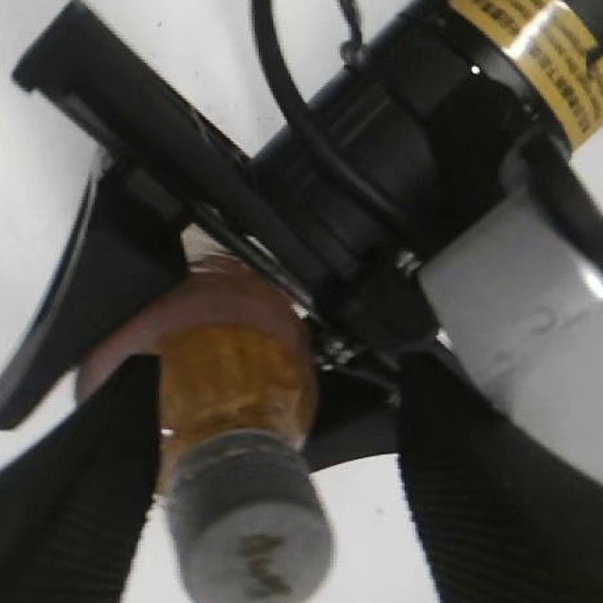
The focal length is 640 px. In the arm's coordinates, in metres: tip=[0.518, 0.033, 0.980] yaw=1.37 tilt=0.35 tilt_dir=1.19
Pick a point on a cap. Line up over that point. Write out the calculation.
Cap: pixel (247, 531)
Going straight down, the gripper lands at: (254, 351)
Offset right in the image ≈ -0.013 m
Offset up in the image ≈ -0.010 m
Image right, in the arm's axes = (cos(yaw), sin(yaw)) = (cos(1.37), sin(1.37)) = (0.199, 0.980)
Image up, in the arm's axes = (-sin(yaw), cos(yaw)) = (-0.980, 0.199)
Move = offset right × image right + offset up × image up = -0.013 × (0.199, 0.980) + (-0.010) × (-0.980, 0.199) = (0.007, -0.015) m
Target = tip + move = (0.518, 0.033) + (0.007, -0.015) = (0.525, 0.018) m
Distance to move = √(0.007² + (-0.015)²) = 0.017 m
Lined up before the move (within 0.02 m)? 0.017 < 0.02, so yes
